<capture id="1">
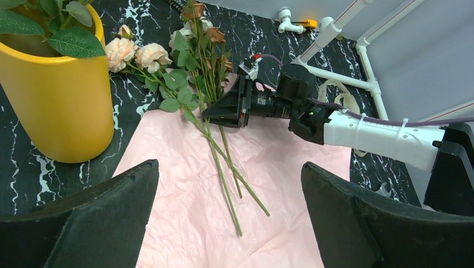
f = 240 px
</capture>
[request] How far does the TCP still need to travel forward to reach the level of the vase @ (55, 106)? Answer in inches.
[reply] 4.0 inches.
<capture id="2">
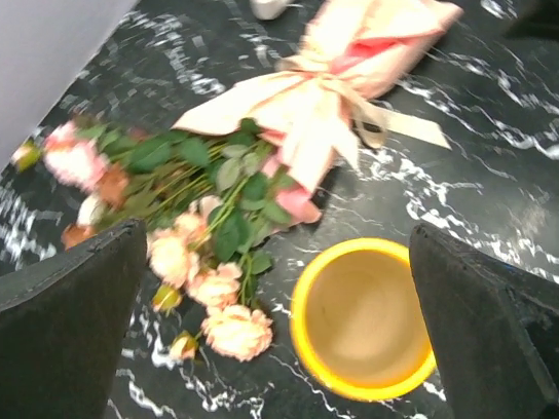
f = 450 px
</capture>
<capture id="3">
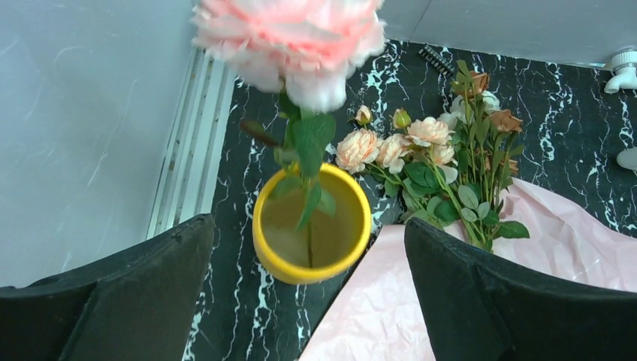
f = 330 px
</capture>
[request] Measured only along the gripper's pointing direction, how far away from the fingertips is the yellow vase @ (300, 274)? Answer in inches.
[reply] 0.6 inches.
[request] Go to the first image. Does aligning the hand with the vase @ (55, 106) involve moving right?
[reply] No.
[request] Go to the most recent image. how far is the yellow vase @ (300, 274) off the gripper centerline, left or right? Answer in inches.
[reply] 0.2 inches to the left.
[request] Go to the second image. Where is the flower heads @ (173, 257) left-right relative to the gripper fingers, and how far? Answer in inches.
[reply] 4.4 inches to the left.
